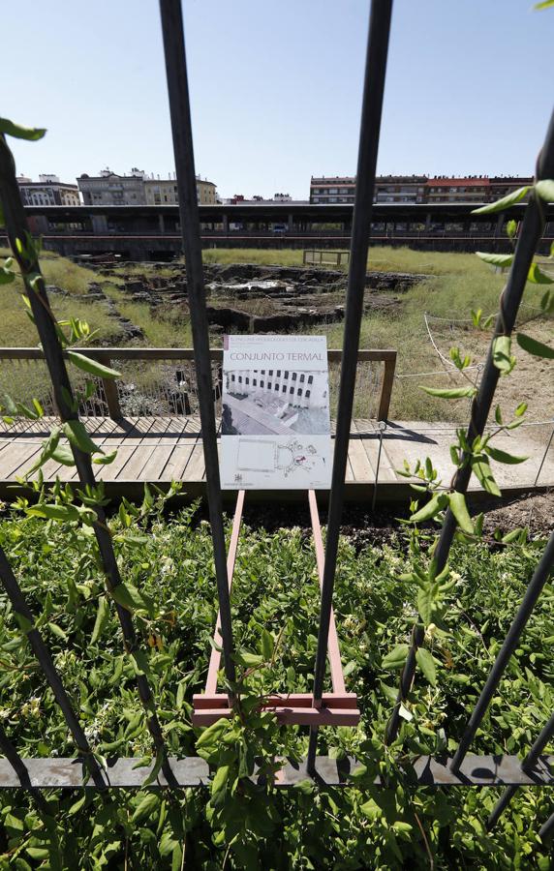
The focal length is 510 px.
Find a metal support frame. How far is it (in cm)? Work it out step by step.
Location: (281, 703)
Edge pixels: (242, 490), (289, 724)
Size in the image = sqrt((289 - 242)^2 + (724 - 490)^2) = 239 px
Actual size: about 95.0 cm
Distance = focal length * actual size / size in the image = 510 * 95.0 / 239 = 202.7 cm
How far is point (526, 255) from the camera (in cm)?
132.9
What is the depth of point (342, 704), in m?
2.044
